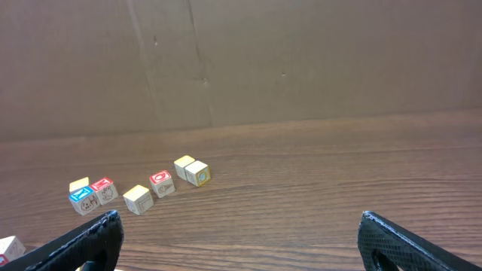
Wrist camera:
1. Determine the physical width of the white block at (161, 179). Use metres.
0.033
